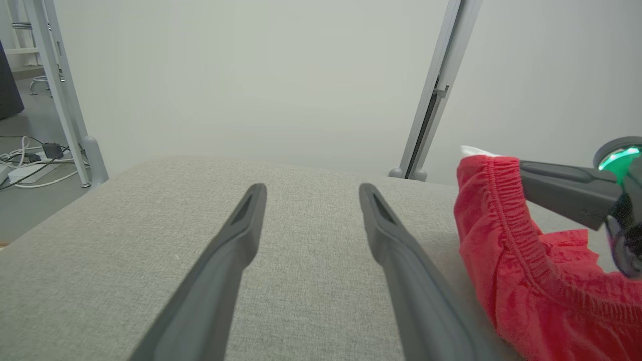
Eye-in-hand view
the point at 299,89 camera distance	708 millimetres
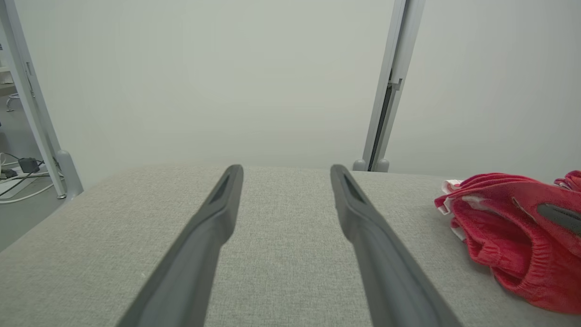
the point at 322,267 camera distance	237 millimetres
